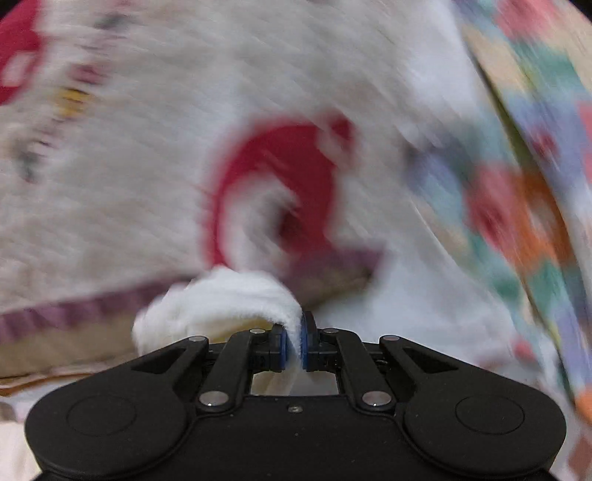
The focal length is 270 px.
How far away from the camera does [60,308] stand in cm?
26.5

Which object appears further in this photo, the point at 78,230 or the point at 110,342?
the point at 110,342

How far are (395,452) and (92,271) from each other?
341 mm

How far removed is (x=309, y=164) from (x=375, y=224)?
132 mm

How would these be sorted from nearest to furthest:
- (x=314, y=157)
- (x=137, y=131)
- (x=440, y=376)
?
(x=440, y=376) < (x=137, y=131) < (x=314, y=157)

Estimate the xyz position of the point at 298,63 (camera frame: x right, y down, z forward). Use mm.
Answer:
(5, -199, 236)

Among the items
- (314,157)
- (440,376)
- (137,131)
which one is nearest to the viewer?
(440,376)

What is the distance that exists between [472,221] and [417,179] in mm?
93

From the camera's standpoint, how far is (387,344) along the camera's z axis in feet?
0.277

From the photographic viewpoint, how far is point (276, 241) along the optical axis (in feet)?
0.992

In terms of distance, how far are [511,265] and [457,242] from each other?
0.097 metres

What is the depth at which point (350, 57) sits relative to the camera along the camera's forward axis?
0.811 ft

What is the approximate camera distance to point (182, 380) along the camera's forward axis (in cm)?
6.4

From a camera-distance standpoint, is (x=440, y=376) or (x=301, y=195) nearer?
(x=440, y=376)

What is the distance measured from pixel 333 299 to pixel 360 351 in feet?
1.044

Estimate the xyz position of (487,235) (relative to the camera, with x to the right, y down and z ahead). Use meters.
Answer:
(0.261, -0.028, 0.305)

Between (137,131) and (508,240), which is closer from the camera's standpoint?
(137,131)

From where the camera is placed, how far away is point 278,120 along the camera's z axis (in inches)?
10.14

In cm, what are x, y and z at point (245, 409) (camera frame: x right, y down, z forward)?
(-1.1, 3.5, 5.5)

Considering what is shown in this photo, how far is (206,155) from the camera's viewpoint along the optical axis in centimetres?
25.4

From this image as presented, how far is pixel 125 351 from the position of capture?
32.0 centimetres

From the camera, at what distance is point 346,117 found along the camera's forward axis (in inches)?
11.16

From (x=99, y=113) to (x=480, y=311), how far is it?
51.7cm
